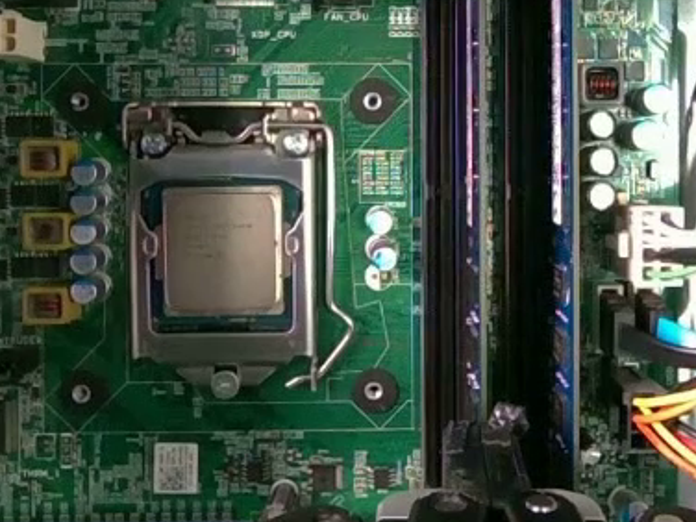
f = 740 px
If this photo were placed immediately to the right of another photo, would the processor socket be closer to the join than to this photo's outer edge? Yes
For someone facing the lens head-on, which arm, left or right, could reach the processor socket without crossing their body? Right
